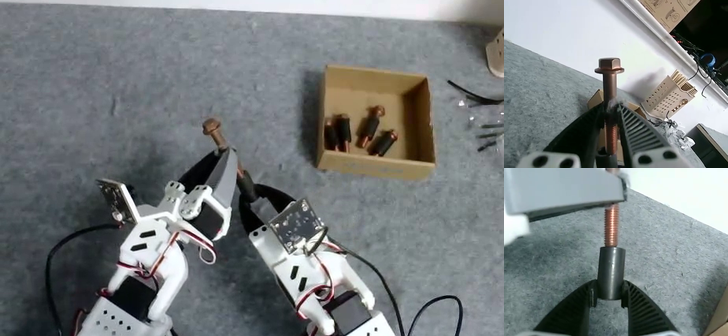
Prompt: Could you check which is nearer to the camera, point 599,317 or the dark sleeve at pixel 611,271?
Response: dark sleeve at pixel 611,271

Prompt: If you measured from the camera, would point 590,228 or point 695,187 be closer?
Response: point 590,228

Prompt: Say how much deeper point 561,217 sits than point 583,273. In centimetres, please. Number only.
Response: 10.2

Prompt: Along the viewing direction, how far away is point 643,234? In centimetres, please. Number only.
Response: 35.5

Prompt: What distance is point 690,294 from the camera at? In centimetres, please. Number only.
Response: 25.4

